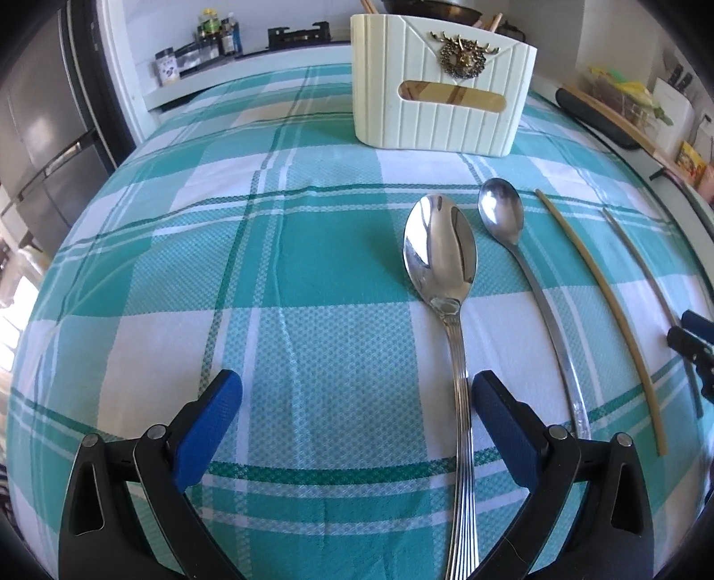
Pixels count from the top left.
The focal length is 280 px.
[INFO] the slimmer steel spoon at (500, 209) or the large steel spoon at (440, 254) in front: large steel spoon
[INFO] range the slimmer steel spoon at (500, 209) to the surface at (455, 302) (centimetres): 8
[INFO] farther one between the surface at (195, 226) and the surface at (159, 395): surface at (195, 226)
[INFO] nearer of the surface at (455, 302) and the surface at (498, 211): surface at (455, 302)
